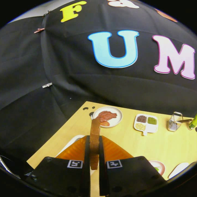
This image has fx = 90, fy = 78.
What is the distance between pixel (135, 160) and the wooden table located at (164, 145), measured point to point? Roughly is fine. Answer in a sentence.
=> As the crow flies, pixel (135, 160) to the wooden table located at (164, 145) is 486 millimetres.
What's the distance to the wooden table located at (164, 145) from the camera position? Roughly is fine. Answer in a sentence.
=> The depth of the wooden table located at (164, 145) is 328 millimetres.
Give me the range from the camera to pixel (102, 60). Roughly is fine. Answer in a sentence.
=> Relative to the camera, pixel (102, 60) sits at a depth of 590 millimetres.
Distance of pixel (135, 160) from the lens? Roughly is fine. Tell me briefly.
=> The camera is separated from pixel (135, 160) by 61 millimetres.
